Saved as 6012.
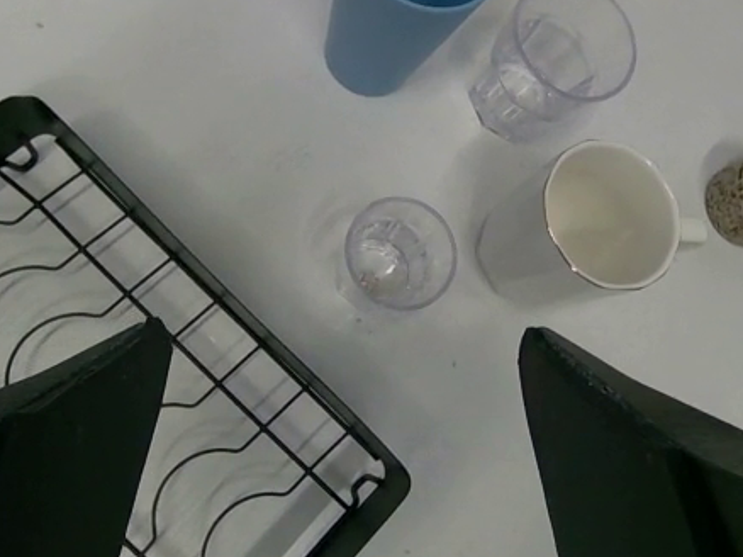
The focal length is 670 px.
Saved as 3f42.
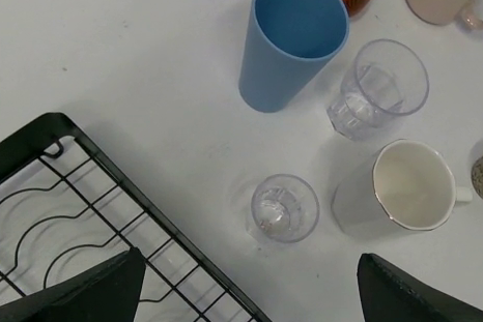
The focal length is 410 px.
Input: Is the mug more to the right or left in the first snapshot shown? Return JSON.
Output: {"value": "right"}
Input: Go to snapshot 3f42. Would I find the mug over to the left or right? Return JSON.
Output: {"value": "right"}
